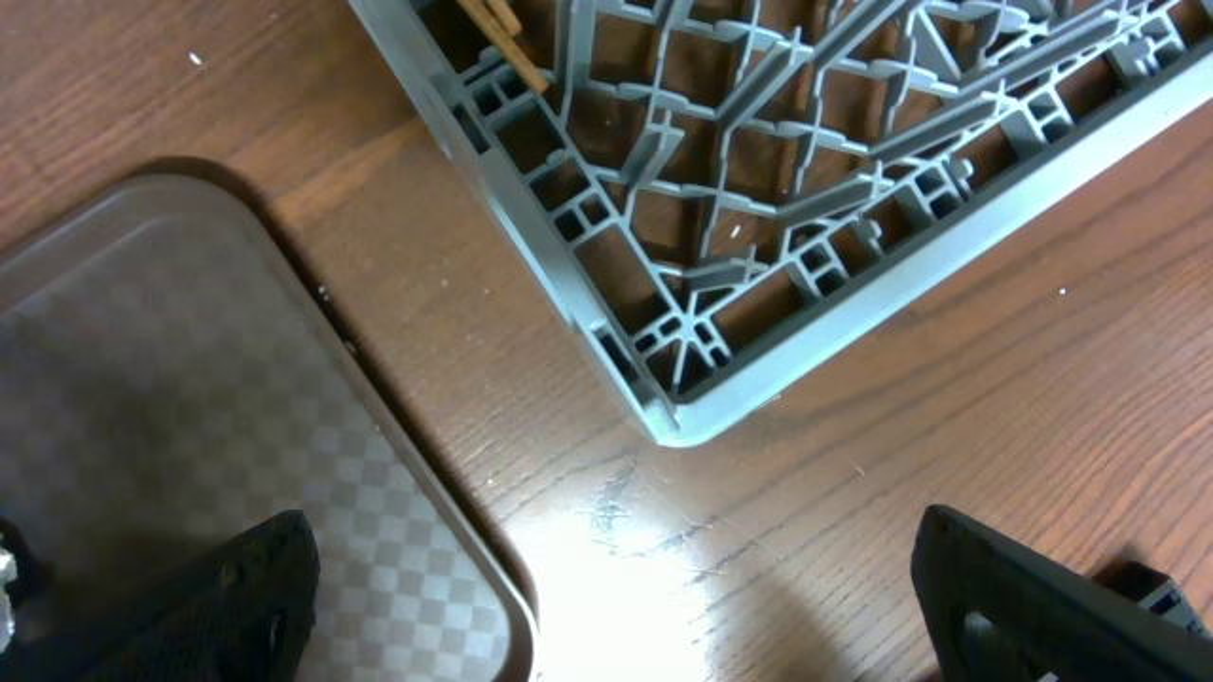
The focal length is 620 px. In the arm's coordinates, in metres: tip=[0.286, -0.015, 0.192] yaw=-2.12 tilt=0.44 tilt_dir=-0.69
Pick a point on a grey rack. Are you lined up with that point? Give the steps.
Grey rack: pixel (995, 76)
Where the gripper would land: (574, 411)
Offset right in the picture ≈ 0.195 m
Offset up in the picture ≈ 0.159 m
Picture right, in the arm's axes = (cos(yaw), sin(yaw)) = (cos(-2.12), sin(-2.12)) = (-0.522, -0.853)
Picture up, in the arm's axes = (-sin(yaw), cos(yaw)) = (0.853, -0.522)
Move = offset right · picture right + offset up · picture up = 0.195 · (-0.522, -0.853) + 0.159 · (0.853, -0.522) = (0.034, -0.249) m
Target = tip + move = (0.286, -0.015) + (0.034, -0.249) = (0.320, -0.264) m
Distance to move = √(0.034² + (-0.249)²) = 0.251 m
Lined up (within 0.02 m)? 0.251 ≥ 0.02, so no
